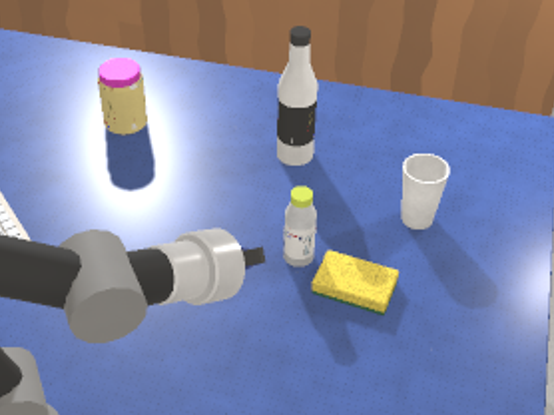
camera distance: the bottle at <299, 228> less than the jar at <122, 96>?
Yes

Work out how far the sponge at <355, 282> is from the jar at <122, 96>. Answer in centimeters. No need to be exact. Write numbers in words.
Fifty centimetres

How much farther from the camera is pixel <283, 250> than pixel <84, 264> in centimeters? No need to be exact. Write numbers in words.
Forty-eight centimetres

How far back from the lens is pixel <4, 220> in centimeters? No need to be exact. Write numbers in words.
One hundred twenty-eight centimetres

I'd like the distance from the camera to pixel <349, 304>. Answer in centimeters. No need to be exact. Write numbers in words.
One hundred nineteen centimetres

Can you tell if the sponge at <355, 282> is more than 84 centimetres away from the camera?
Yes

